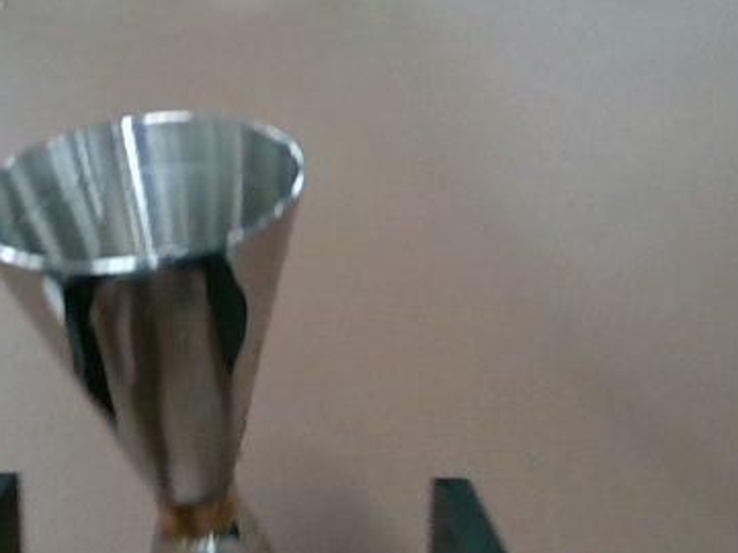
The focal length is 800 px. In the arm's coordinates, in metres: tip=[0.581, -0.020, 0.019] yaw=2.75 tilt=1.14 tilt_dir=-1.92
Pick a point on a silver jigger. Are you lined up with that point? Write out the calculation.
Silver jigger: at (154, 312)
Spot straight below the gripper: (227, 498)
Error right in the picture ≈ 0.002 m
Error up in the picture ≈ -0.034 m, ignoring height (the point only appears above the landing spot because of the viewpoint)
Picture right, in the arm's axes = (cos(yaw), sin(yaw)) = (cos(2.75), sin(2.75)) = (-0.924, 0.382)
Picture up, in the arm's axes = (-sin(yaw), cos(yaw)) = (-0.382, -0.924)
Move = error right × picture right + error up × picture up = 0.002 × (-0.924, 0.382) + (-0.034) × (-0.382, -0.924) = (0.011, 0.032) m
New position = tip + move = (0.581, -0.020) + (0.011, 0.032) = (0.592, 0.012) m
Distance to move = √(0.011² + 0.032²) = 0.034 m
Lined up (within 0.02 m)? 0.034 ≥ 0.02, so no
